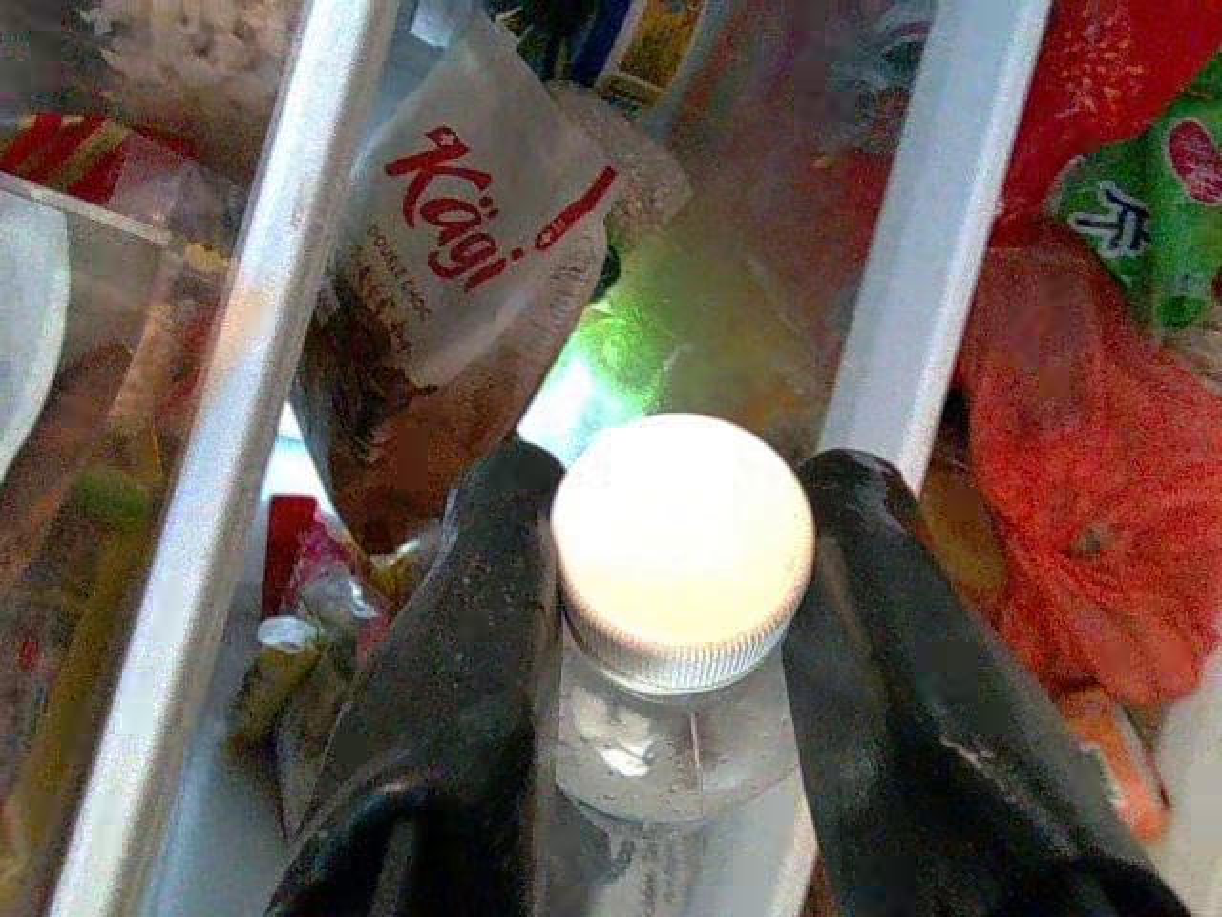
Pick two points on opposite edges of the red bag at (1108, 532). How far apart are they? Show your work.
True size: about 17.1 cm
Edge pixels: (1073, 236), (1128, 701)
Size in pixels = sqrt((1128 - 1073)^2 + (701 - 236)^2) = 468 px
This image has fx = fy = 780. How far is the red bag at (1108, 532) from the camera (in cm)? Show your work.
Distance from the camera = focal length * true size / size in pixels = 780 * 17.1 / 468 = 28.5 cm
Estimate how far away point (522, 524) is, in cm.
7.9
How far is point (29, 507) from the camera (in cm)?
11.2
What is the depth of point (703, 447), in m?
0.09
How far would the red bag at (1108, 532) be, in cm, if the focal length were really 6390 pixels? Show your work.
Distance from the camera = focal length * true size / size in pixels = 6390 * 17.1 / 468 = 233.5 cm
